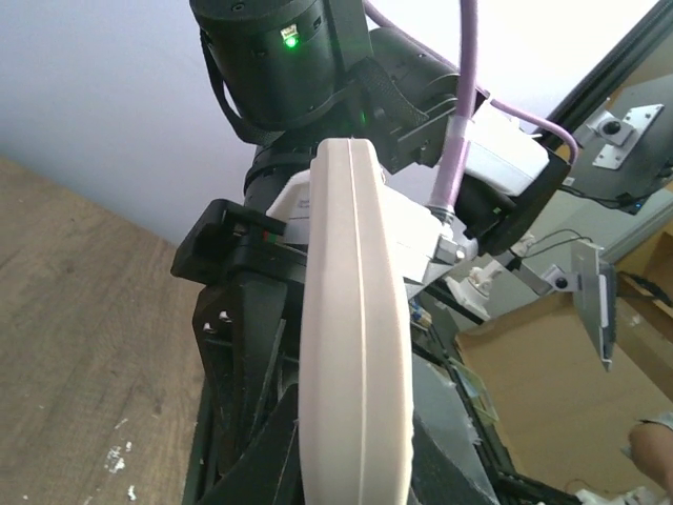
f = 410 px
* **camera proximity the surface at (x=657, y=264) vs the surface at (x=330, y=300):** The surface at (x=330, y=300).
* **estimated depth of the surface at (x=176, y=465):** 40.4 cm.
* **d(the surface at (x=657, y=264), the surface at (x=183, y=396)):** 403.3 cm.
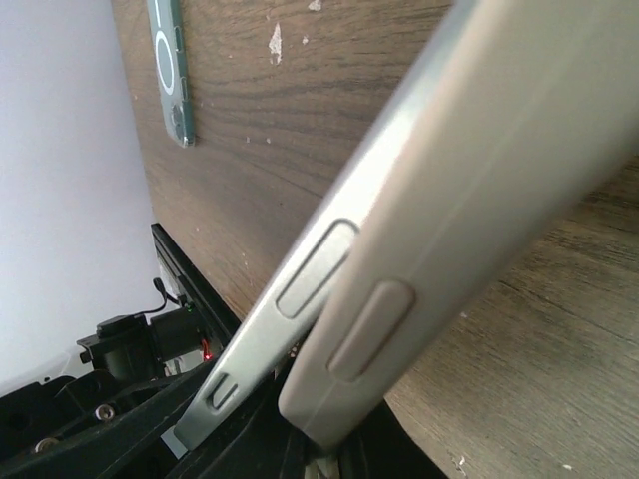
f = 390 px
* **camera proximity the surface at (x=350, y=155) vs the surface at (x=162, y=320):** The surface at (x=350, y=155).
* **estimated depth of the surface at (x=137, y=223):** 74.9 cm.
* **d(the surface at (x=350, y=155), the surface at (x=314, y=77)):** 4.5 cm.
